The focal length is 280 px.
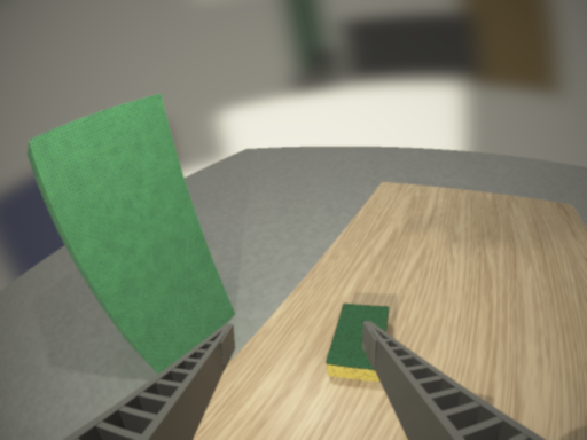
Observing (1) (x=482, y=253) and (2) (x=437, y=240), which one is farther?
(2) (x=437, y=240)

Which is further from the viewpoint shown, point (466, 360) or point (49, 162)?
point (49, 162)

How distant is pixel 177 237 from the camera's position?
1.212 m

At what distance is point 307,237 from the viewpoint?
7.464 ft

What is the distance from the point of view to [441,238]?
55.3 cm

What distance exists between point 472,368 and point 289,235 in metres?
2.100

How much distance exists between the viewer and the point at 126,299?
3.302 ft

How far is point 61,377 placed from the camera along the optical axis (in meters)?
1.155

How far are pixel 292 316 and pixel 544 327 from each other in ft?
1.405

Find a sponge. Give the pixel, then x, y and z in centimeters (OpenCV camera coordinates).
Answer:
[349, 342], at (7.4, 16.2, 33.6)

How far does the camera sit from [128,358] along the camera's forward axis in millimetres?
1341

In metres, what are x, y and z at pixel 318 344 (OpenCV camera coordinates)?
(0.037, 0.187, 0.384)

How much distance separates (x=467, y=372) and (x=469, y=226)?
398 mm

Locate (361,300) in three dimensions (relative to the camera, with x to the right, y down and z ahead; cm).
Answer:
(11.7, 13.8, 44.8)

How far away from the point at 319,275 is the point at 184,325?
3.509 ft

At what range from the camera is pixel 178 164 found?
1165mm

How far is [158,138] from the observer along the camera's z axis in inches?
41.64
